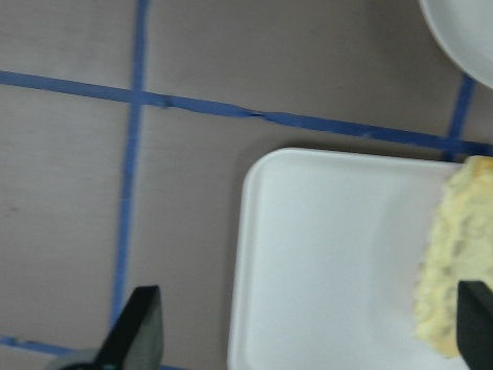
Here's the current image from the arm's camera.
Q: How far ahead of the fingertips is the plate near [336, 223], measured along the gripper's pointing direction in centimetres? Roughly is fine.
A: 21 centimetres
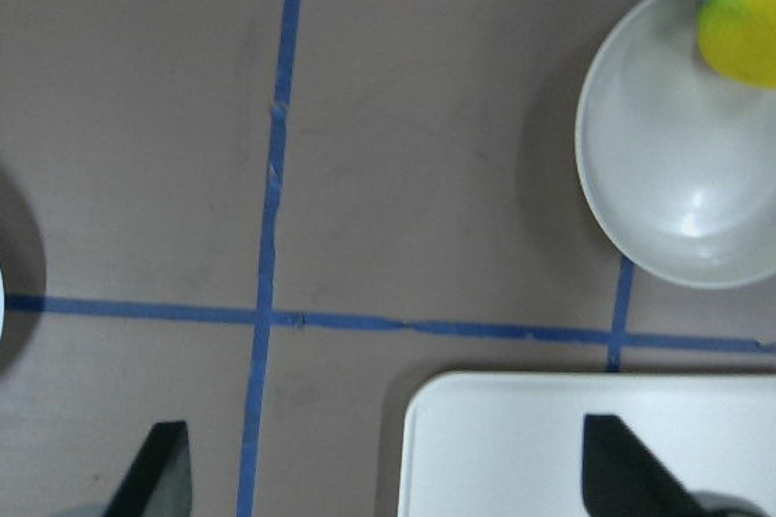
Q: How far ahead of the fingertips is the plate near [675, 139], measured along the gripper's pointing direction in centimetres? Roughly is fine.
A: 27 centimetres
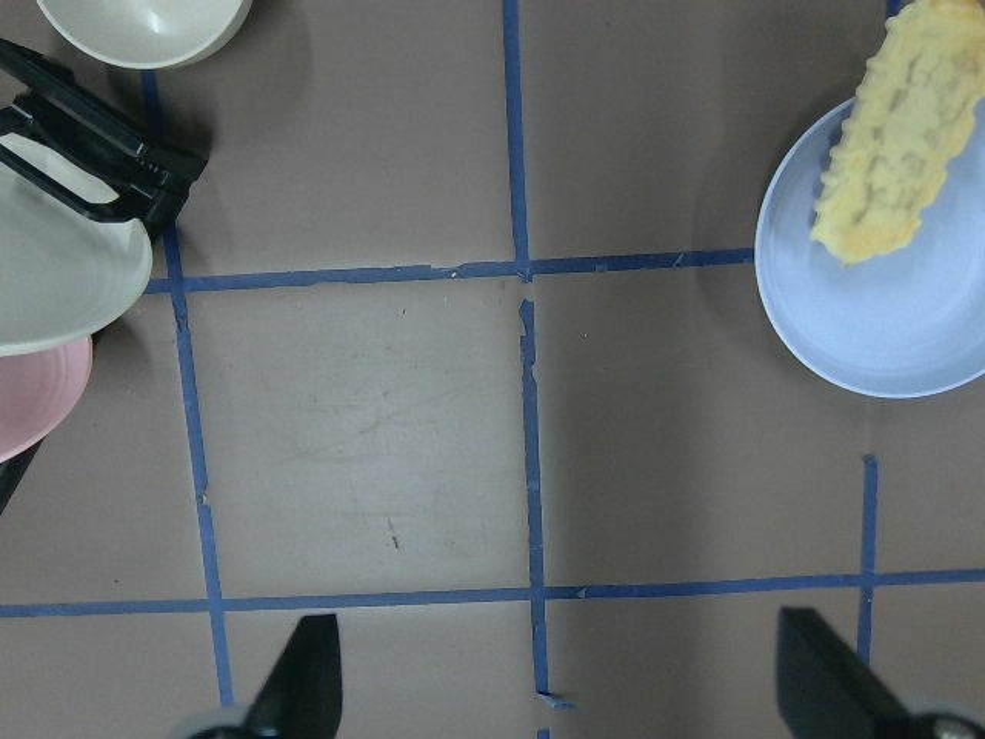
Q: How far ahead of the fingertips is the plate near [887, 327], measured along the gripper's pointing direction in centimetres? Roughly is fine.
A: 34 centimetres
